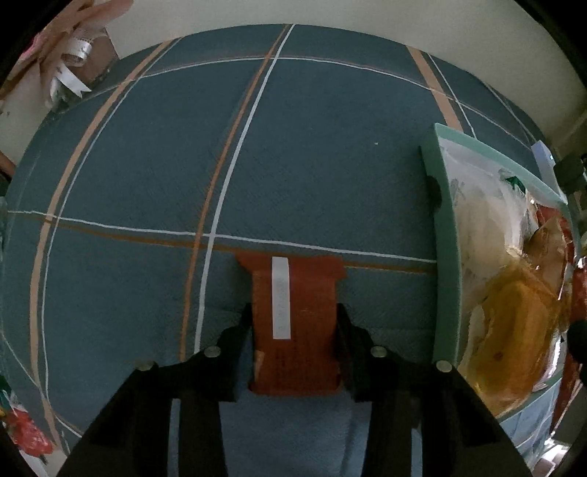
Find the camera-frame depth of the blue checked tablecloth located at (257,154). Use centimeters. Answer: Around 15.0 centimeters.
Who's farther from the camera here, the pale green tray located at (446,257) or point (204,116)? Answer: point (204,116)
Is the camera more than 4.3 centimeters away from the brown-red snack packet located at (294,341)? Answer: yes
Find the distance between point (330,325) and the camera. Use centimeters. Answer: Approximately 10.3 centimeters.
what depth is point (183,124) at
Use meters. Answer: Maybe 0.160 meters.
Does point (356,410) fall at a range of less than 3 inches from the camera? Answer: no
